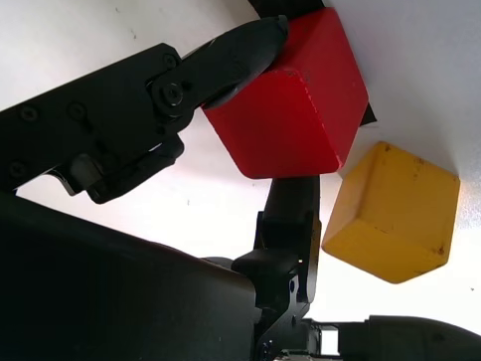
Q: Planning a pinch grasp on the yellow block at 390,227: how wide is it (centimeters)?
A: 6.0 centimeters
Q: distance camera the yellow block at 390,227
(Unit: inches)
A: 7.0 inches
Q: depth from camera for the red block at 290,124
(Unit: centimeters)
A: 13.8 centimeters
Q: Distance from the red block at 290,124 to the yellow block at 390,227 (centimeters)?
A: 7.7 centimeters
